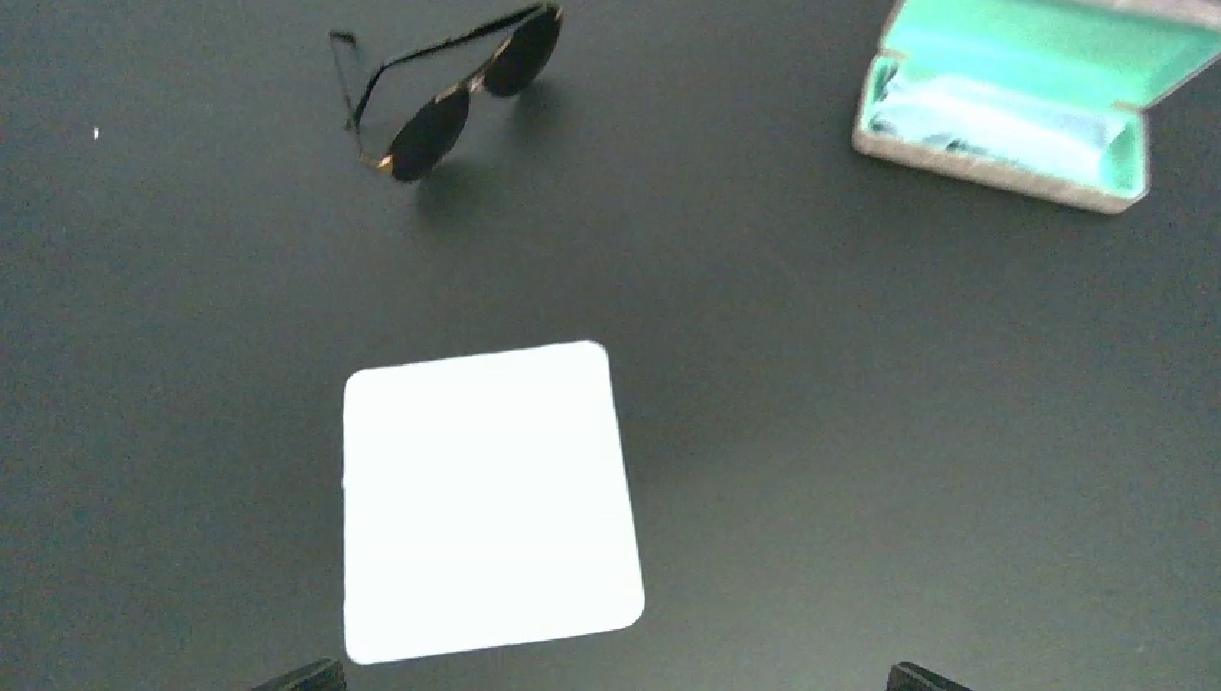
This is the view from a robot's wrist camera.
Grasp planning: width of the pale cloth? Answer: Close to 0.136 meters.
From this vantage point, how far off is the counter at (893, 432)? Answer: It's roughly 0.313 meters from the lens.
